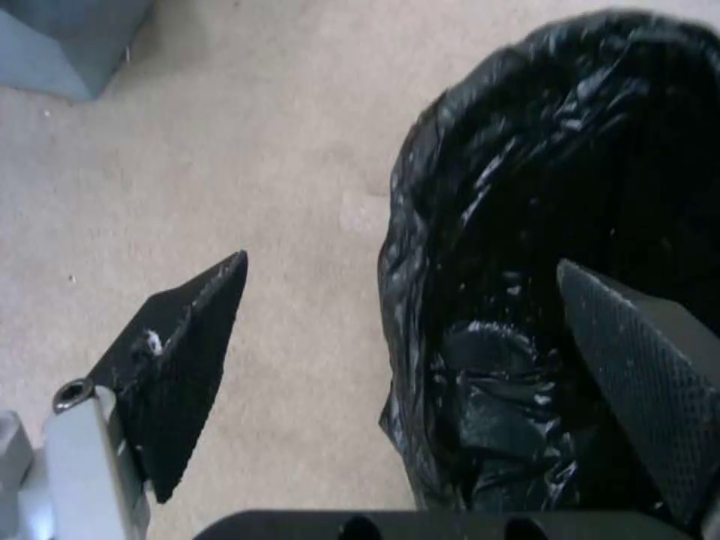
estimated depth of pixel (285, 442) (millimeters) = 364
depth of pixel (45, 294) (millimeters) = 414
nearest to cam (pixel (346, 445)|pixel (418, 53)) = pixel (346, 445)
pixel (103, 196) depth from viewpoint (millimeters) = 463
